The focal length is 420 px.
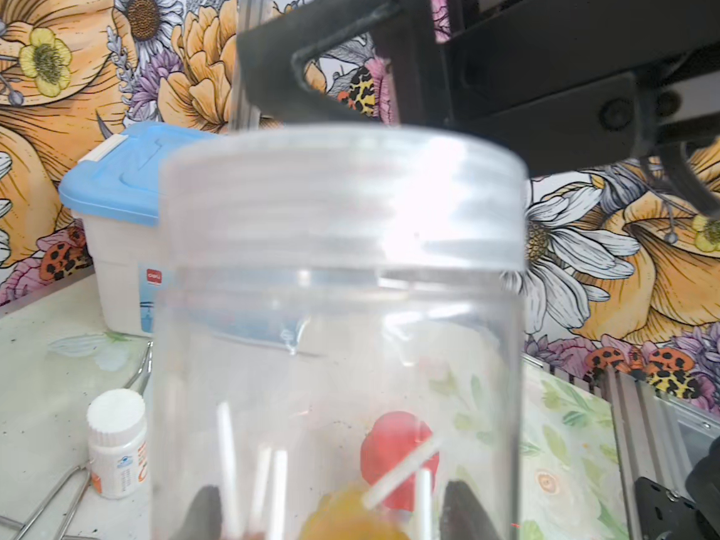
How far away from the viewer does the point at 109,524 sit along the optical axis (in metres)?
0.337

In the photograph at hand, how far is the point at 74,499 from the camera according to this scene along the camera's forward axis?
342 millimetres

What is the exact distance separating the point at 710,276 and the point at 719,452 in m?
0.322

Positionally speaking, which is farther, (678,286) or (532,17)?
(678,286)

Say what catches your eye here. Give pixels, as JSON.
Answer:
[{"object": "jar", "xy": [340, 300]}]

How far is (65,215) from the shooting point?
55.3 cm

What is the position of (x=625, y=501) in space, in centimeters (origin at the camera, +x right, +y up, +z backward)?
(30.2, -24.8, -50.1)

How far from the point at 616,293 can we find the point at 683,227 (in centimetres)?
12.0

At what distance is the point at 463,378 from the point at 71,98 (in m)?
0.615

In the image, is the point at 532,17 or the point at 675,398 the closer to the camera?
the point at 532,17

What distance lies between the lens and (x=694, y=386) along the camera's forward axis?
67.0 cm

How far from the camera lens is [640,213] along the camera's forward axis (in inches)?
24.42

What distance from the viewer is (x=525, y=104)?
133 millimetres

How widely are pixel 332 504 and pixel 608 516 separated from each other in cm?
55.1

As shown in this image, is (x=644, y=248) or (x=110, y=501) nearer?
(x=110, y=501)

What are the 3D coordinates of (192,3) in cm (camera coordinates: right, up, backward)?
(-25.1, 37.0, -61.6)

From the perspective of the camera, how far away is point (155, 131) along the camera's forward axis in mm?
555

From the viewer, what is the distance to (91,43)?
19.76 inches
